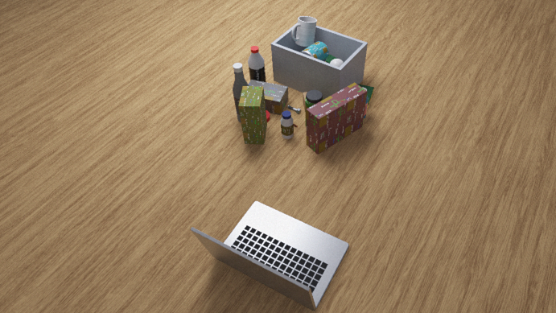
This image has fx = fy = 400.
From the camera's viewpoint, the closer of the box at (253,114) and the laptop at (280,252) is the laptop.
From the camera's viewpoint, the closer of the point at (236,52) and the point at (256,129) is the point at (256,129).
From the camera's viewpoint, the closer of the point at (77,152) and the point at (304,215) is the point at (304,215).
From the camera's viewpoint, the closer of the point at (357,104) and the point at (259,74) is the point at (357,104).
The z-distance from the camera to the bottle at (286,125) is 137 cm.
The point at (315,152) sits 137 cm from the camera.
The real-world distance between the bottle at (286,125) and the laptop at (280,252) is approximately 45 cm.
